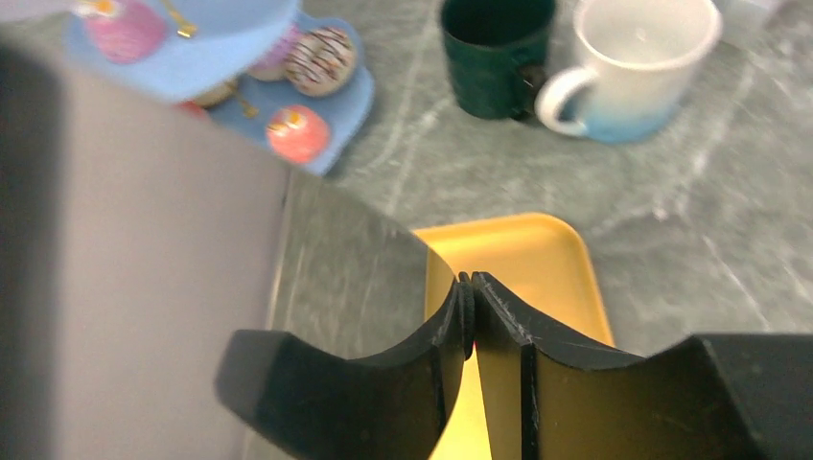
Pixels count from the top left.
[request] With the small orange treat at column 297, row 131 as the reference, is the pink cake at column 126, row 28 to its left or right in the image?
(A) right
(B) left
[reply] B
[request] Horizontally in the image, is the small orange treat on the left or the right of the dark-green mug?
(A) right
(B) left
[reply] B
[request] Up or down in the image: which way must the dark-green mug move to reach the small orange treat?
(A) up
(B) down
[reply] B
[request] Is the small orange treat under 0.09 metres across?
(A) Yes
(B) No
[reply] A
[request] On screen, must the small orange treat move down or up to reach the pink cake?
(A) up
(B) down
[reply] A
